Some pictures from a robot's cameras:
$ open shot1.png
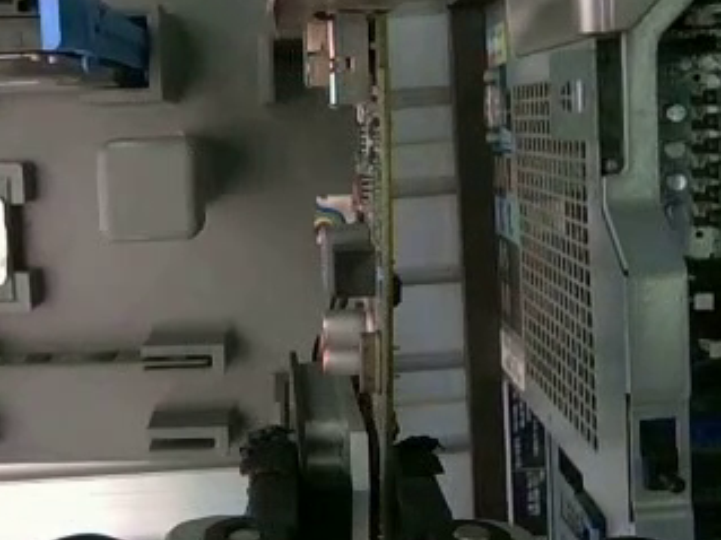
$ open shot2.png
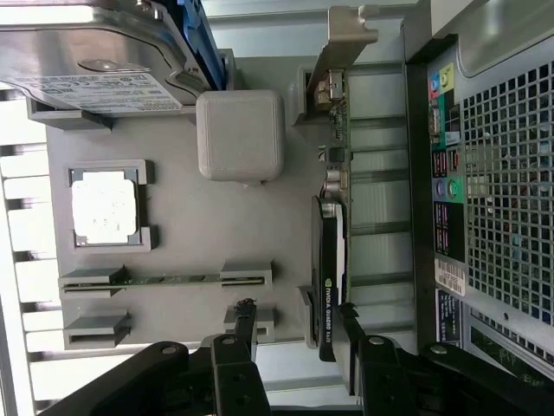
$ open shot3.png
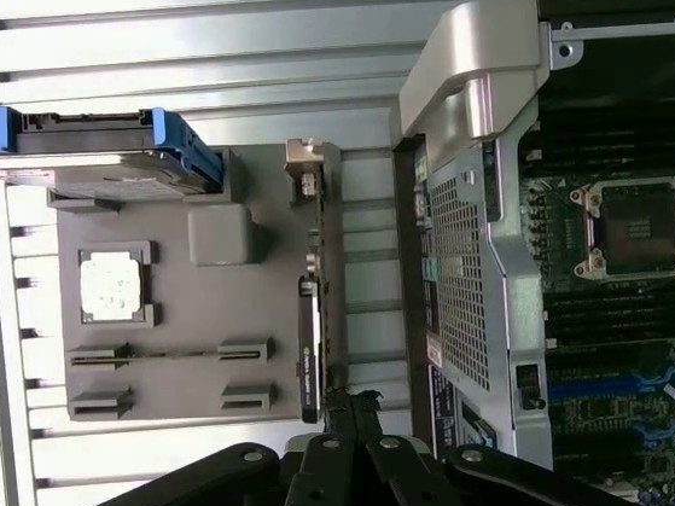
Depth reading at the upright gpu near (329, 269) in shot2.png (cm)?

18.0 cm or so.

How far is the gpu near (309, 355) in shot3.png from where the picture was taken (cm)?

I'd say 29.0 cm.

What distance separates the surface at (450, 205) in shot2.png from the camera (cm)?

The camera is 21.9 cm from the surface at (450, 205) in shot2.png.

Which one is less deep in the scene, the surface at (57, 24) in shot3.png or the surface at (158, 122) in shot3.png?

The surface at (158, 122) in shot3.png is the nearer one.

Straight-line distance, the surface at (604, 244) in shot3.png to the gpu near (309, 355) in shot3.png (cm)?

The distance is about 23.8 cm.

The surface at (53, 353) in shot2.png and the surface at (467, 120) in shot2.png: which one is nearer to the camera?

Should be the surface at (467, 120) in shot2.png.

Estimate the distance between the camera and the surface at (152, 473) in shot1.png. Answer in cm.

I'd say 41.5 cm.

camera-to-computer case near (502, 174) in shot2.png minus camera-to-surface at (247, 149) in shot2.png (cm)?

By about 6.0 cm.

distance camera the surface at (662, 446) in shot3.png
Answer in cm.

36.4 cm or so.

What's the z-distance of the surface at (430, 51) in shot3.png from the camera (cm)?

Maybe 24.0 cm.

